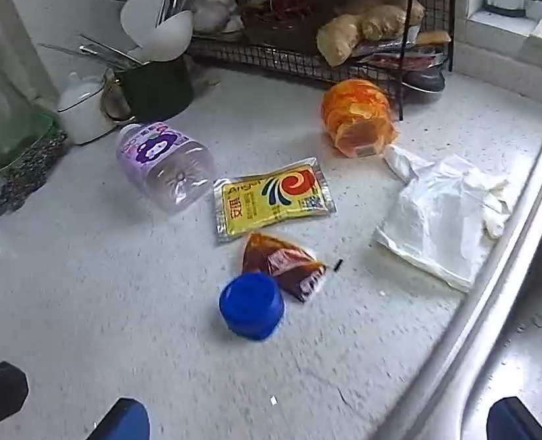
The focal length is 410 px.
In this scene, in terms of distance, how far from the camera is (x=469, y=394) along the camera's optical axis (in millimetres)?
204

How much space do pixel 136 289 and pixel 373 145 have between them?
0.238 m

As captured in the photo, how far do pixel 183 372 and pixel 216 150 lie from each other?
9.31 inches

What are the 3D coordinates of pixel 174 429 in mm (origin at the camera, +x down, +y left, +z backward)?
(130, 65, -224)

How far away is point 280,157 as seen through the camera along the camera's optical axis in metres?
0.383

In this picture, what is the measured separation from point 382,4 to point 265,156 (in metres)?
0.224

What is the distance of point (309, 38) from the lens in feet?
1.478

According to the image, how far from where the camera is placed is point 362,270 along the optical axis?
10.93 inches

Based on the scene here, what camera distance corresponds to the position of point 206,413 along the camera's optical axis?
0.228 m

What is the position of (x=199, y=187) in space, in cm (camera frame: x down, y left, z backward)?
(-3.0, 6.5, -36.0)

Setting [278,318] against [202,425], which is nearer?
[202,425]

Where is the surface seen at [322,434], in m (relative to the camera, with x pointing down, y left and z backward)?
(0.123, -0.028, -0.205)

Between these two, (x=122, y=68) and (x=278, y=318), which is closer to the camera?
(x=278, y=318)

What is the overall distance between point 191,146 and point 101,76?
234 millimetres

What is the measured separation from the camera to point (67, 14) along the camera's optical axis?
1.459 ft

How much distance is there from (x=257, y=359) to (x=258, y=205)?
0.443 feet

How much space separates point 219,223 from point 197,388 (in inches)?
5.49

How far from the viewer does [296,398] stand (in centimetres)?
22.3

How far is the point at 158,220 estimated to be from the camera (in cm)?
36.0

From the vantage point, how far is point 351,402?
0.214 m

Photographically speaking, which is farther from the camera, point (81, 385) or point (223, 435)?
point (81, 385)

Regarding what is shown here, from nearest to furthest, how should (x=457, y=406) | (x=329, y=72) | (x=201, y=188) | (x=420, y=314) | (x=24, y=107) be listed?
(x=457, y=406)
(x=420, y=314)
(x=201, y=188)
(x=329, y=72)
(x=24, y=107)

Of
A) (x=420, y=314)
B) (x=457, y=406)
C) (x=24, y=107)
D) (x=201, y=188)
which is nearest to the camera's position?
(x=457, y=406)
